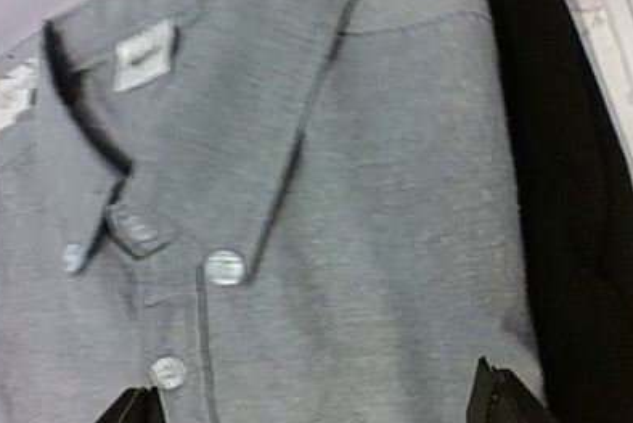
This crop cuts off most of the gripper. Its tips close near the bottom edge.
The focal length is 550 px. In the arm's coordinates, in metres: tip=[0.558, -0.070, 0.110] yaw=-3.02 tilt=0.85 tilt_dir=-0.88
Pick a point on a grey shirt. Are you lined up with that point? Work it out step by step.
Grey shirt: pixel (267, 232)
Going straight down, the gripper lands at: (409, 365)
Gap right in the image ≈ -0.046 m
Gap up in the image ≈ 0.039 m
Image right, in the arm's axes = (cos(yaw), sin(yaw)) = (cos(-3.02), sin(-3.02)) = (-0.993, -0.121)
Image up, in the arm's axes = (-sin(yaw), cos(yaw)) = (0.121, -0.993)
Move = gap right * image right + gap up * image up = -0.046 * (-0.993, -0.121) + 0.039 * (0.121, -0.993) = (0.050, -0.033) m
Goal = tip + move = (0.558, -0.070) + (0.050, -0.033) = (0.608, -0.103) m
Distance to move = sqrt(0.050^2 + (-0.033)^2) = 0.060 m
Lined up (within 0.02 m)? 0.060 >= 0.02, so no
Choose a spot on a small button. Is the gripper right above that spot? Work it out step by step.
Small button: pixel (74, 253)
Going straight down, the gripper lands at: (409, 365)
Gap right in the image ≈ -0.139 m
Gap up in the image ≈ 0.031 m
Image right, in the arm's axes = (cos(yaw), sin(yaw)) = (cos(-3.02), sin(-3.02)) = (-0.993, -0.121)
Image up, in the arm's axes = (-sin(yaw), cos(yaw)) = (0.121, -0.993)
Move = gap right * image right + gap up * image up = -0.139 * (-0.993, -0.121) + 0.031 * (0.121, -0.993) = (0.142, -0.014) m
Goal = tip + move = (0.558, -0.070) + (0.142, -0.014) = (0.700, -0.084) m
Distance to move = sqrt(0.142^2 + (-0.014)^2) = 0.143 m
Lined up (within 0.02 m)? 0.143 >= 0.02, so no
